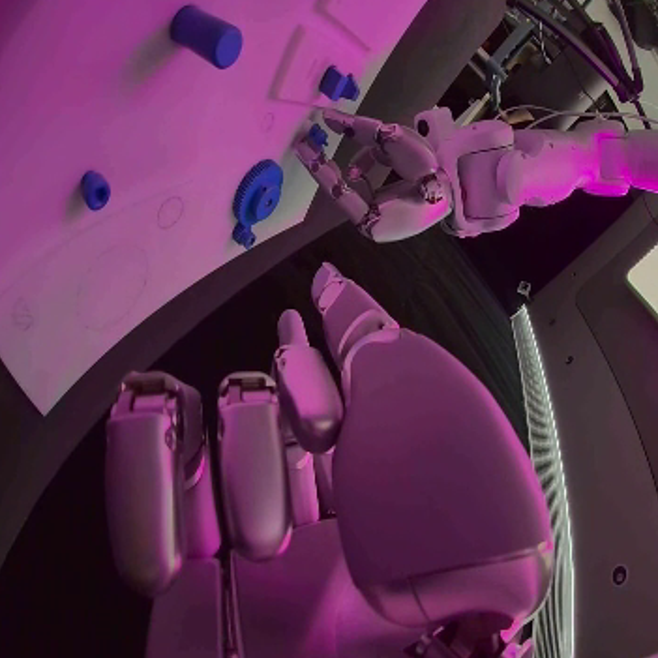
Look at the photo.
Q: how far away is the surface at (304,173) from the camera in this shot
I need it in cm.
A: The surface at (304,173) has a depth from the camera of 30.8cm.
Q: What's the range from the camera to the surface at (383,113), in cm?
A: The depth of the surface at (383,113) is 36.6cm.
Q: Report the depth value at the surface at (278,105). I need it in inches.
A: The camera sees the surface at (278,105) at a depth of 7.4in.
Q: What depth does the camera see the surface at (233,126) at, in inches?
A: Seen from the camera, the surface at (233,126) lies at a depth of 6.6in.
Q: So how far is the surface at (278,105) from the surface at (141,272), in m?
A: The distance separating the surface at (278,105) and the surface at (141,272) is roughly 0.156m.
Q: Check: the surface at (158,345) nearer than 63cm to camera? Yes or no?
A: yes
